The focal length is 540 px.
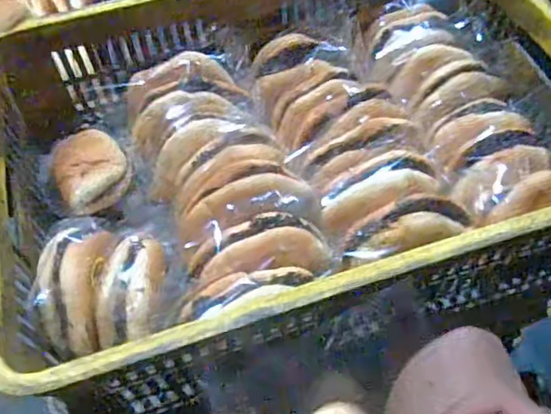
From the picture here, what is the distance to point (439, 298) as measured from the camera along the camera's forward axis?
1.753ft

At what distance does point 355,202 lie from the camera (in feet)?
1.773

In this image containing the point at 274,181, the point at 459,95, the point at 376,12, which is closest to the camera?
the point at 274,181

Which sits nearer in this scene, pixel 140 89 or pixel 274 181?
pixel 274 181

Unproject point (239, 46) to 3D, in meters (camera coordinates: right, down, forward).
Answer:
(-0.046, -0.205, 0.692)

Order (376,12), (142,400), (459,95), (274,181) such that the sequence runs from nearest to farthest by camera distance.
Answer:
(142,400) → (274,181) → (459,95) → (376,12)

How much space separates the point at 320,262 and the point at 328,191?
73 millimetres

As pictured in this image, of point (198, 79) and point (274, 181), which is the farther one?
point (198, 79)

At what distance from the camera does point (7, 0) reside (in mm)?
1053

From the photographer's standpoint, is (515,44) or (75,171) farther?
(515,44)

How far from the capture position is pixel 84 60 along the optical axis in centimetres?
65.5

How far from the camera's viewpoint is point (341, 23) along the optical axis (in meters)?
0.714

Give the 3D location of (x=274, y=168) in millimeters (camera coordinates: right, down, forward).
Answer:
(-1, -40, 556)

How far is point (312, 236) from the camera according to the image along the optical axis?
0.524 meters

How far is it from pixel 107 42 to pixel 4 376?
0.415 meters

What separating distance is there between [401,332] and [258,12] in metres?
0.427

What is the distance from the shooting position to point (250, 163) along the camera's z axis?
0.555 m

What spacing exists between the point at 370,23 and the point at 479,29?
0.450ft

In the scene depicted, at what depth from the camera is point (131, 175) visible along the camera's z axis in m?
0.613

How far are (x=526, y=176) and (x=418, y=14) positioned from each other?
0.260 metres

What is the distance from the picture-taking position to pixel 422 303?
0.532 meters

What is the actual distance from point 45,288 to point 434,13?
547 mm

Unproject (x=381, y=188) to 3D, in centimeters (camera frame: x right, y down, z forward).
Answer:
(10.5, -1.9, 53.8)
